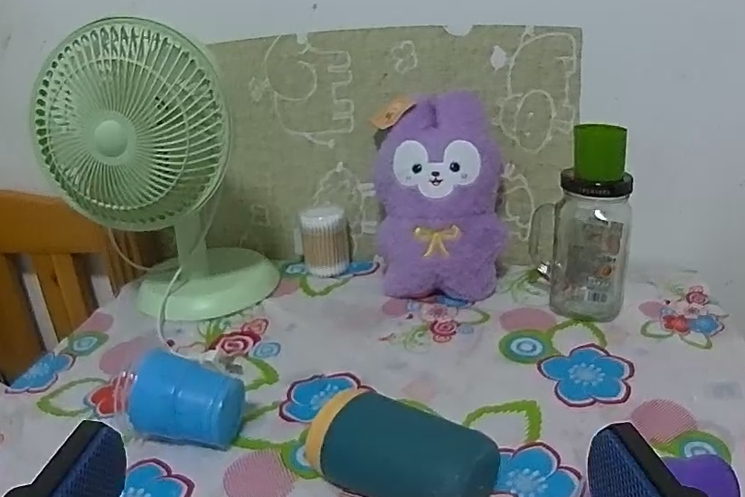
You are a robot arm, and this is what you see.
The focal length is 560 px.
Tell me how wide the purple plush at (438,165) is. 12.7 cm.
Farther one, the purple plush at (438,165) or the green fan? The purple plush.
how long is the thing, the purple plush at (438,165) 21.6 cm.
